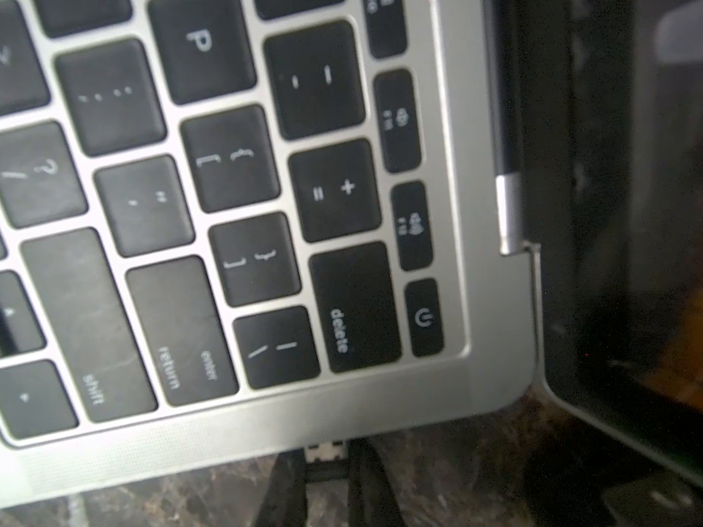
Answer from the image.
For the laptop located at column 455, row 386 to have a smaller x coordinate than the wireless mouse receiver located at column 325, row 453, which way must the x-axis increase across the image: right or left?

left

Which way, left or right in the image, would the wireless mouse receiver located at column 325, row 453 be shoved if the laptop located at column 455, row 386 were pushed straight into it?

left

